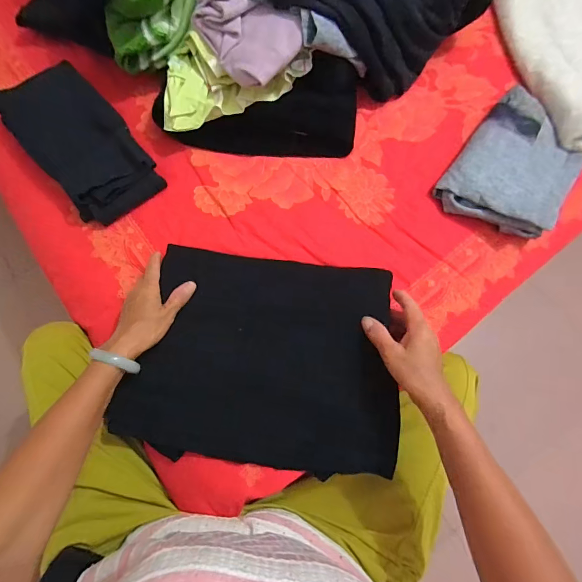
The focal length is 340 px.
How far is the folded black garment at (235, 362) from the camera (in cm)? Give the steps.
Edges: (105, 412), (400, 412)
Actual size ≈ 39.1 cm
Size in pixels = 400 - 105 = 295 px
Distance from the camera = focal length * actual size / size in pixels = 340 * 39.1 / 295 = 45.1 cm
